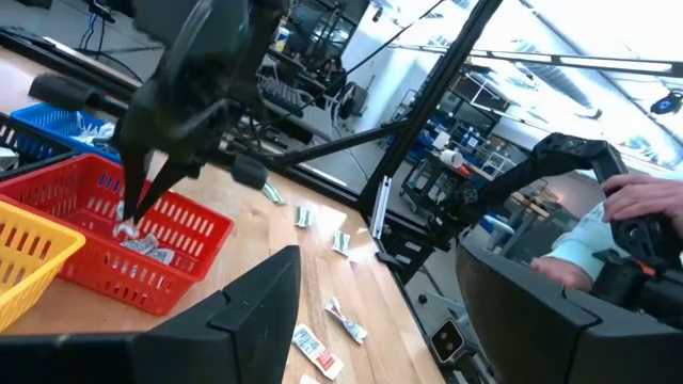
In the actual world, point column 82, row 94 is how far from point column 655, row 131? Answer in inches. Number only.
236.7
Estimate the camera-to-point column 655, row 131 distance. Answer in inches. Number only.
174.8
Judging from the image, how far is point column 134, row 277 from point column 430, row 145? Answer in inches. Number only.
155.4
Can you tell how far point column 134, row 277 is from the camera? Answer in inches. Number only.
10.2
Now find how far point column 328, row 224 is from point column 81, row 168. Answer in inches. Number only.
16.0
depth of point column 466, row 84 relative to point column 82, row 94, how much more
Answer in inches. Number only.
149.0
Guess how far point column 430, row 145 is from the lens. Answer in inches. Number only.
156.6
